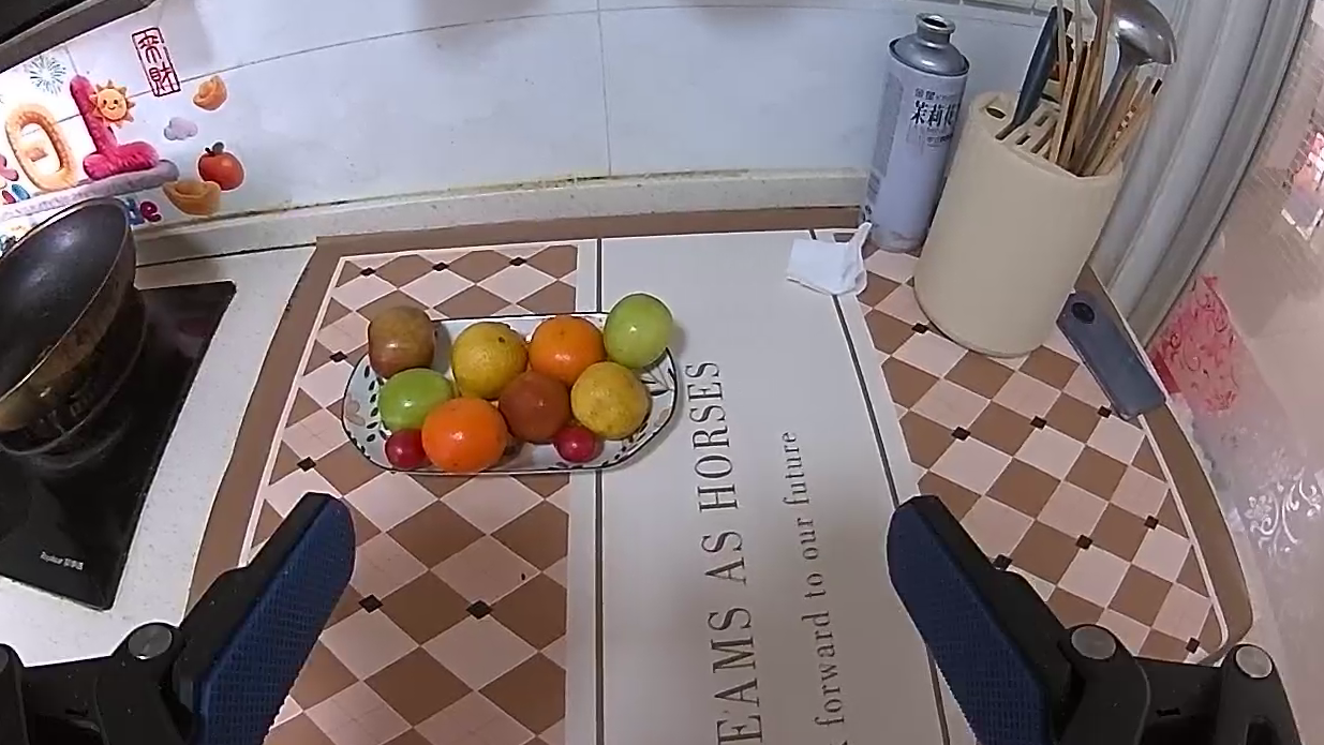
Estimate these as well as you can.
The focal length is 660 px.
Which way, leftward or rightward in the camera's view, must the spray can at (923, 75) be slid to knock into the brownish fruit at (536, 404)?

leftward

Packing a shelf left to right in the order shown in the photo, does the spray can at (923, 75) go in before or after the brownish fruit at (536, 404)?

after

